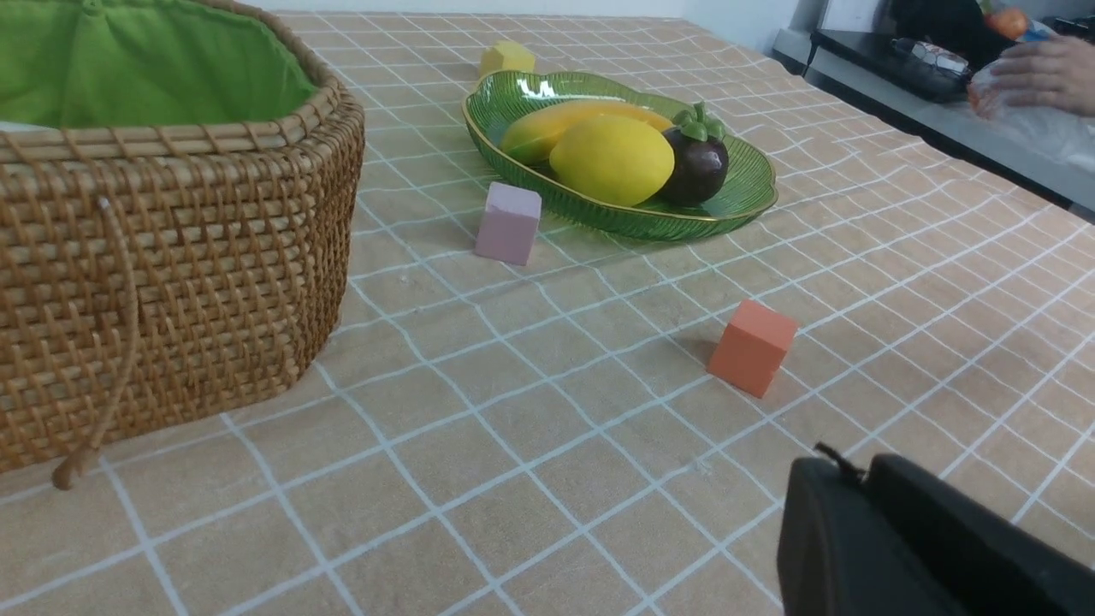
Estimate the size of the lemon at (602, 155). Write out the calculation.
Physical size ~ 8.3 cm
Endpoints: (558, 143), (670, 174)
Apparent size = sqrt((670 - 558)**2 + (174 - 143)**2) = 116 px
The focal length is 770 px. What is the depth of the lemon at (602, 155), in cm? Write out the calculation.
Distance from the camera = focal length * physical size / apparent size = 770 * 8.3 / 116 = 55.1 cm
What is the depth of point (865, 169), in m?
0.82
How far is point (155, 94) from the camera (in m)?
0.38
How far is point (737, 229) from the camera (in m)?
0.62
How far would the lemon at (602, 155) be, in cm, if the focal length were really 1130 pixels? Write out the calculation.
Distance from the camera = focal length * physical size / apparent size = 1130 * 8.3 / 116 = 80.9 cm
